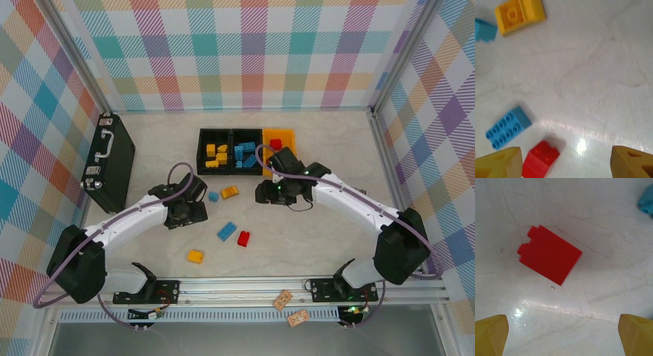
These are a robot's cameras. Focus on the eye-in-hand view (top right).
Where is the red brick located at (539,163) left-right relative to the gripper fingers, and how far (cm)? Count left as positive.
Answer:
3.0
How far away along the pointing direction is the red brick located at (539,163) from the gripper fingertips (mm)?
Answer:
87
